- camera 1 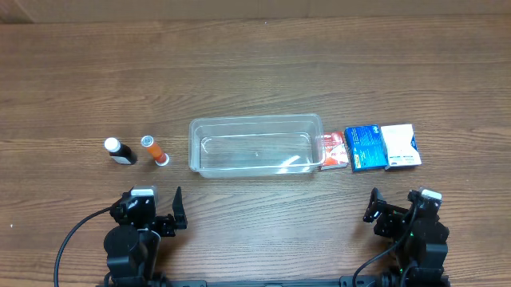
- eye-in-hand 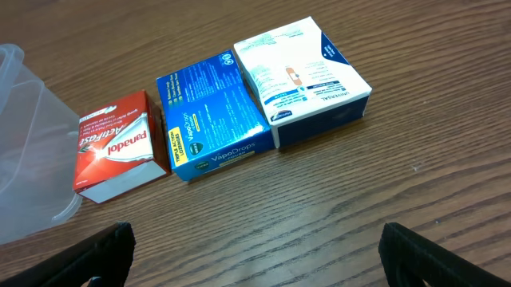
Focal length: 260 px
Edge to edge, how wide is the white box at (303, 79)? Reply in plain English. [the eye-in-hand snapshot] Approximately 7.8 centimeters.
